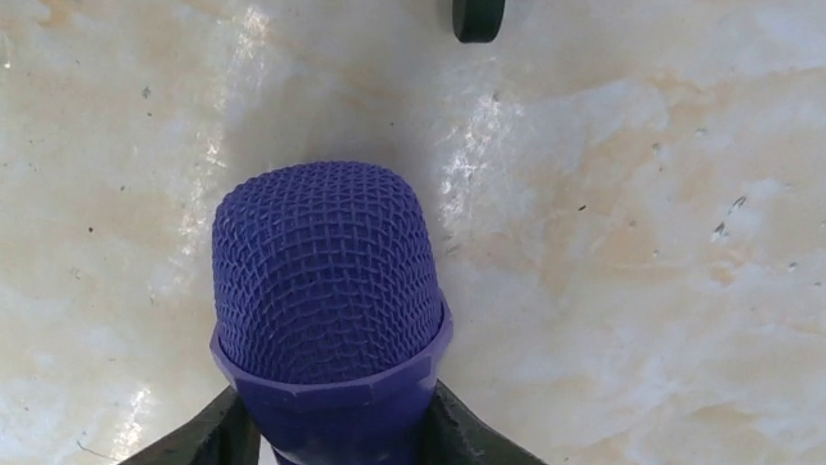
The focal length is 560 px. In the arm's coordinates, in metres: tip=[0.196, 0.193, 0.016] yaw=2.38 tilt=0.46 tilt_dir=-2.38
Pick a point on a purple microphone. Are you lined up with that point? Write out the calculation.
Purple microphone: at (330, 337)
Where the gripper would land: (341, 384)
Gap right in the picture ≈ -0.002 m
Gap up in the picture ≈ 0.030 m
Picture right, in the arm's axes = (cos(yaw), sin(yaw)) = (cos(2.38), sin(2.38)) = (-0.724, 0.690)
Picture up, in the arm's axes = (-sin(yaw), cos(yaw)) = (-0.690, -0.724)
Move = gap right × picture right + gap up × picture up = -0.002 × (-0.724, 0.690) + 0.030 × (-0.690, -0.724) = (-0.019, -0.023) m
Target = tip + move = (0.196, 0.193) + (-0.019, -0.023) = (0.177, 0.170) m
Distance to move = √((-0.019)² + (-0.023)²) = 0.030 m
Lined up (within 0.02 m)? 0.030 ≥ 0.02, so no
